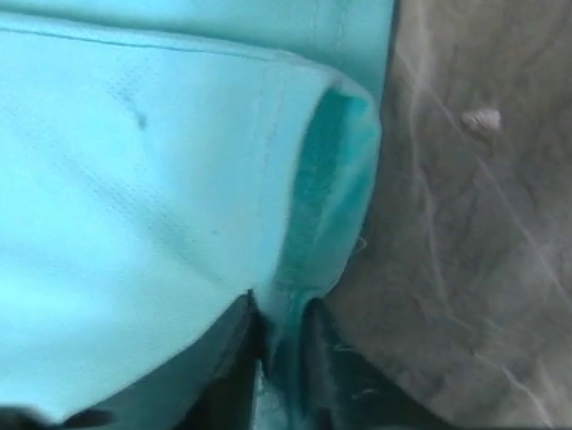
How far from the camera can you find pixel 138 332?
15.7 cm

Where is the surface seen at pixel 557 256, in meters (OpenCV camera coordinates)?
(0.063, 0.010, 0.137)

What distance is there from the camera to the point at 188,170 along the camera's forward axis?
14.4cm

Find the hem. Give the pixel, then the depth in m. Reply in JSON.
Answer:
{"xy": [331, 159], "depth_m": 0.134}

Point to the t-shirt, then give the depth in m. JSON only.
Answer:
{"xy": [48, 159], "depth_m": 0.150}

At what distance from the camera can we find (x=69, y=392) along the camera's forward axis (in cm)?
16.5

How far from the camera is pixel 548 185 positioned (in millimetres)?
134

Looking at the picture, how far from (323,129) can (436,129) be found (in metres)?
0.026

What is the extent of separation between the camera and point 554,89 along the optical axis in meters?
0.130

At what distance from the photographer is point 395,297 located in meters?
0.147

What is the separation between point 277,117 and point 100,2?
50 millimetres

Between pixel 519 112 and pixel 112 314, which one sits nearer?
pixel 519 112

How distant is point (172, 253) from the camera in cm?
15.0

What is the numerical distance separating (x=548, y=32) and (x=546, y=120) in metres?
0.018

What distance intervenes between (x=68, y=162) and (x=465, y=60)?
0.319 feet

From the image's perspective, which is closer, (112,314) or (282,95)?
(282,95)

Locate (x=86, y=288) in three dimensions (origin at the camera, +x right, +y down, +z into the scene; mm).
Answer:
(-52, 19, 157)

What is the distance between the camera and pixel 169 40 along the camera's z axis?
13.9 cm
